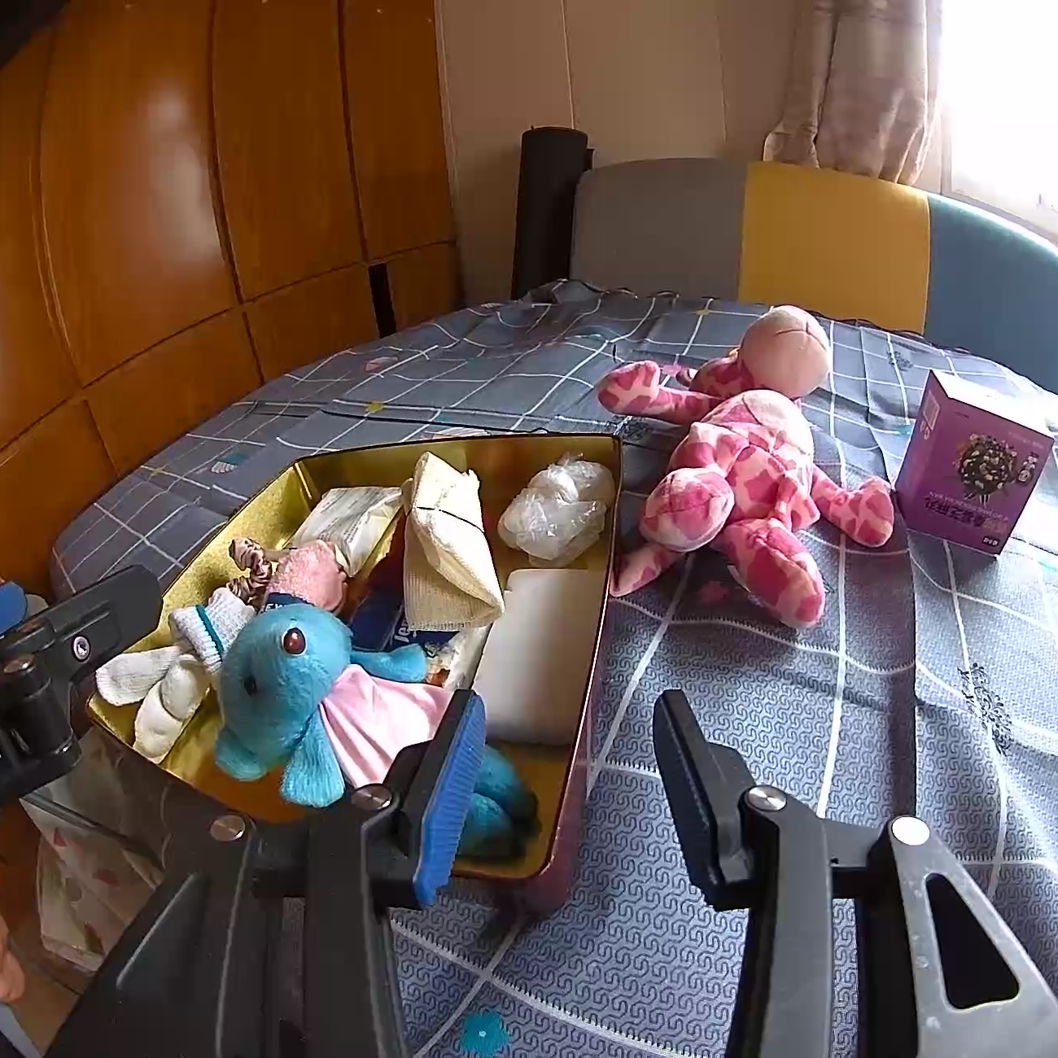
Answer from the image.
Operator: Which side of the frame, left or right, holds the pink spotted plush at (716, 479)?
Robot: Right
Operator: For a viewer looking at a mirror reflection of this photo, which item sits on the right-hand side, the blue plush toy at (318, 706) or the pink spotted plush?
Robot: The blue plush toy
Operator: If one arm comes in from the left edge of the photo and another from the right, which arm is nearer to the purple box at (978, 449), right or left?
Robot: Right
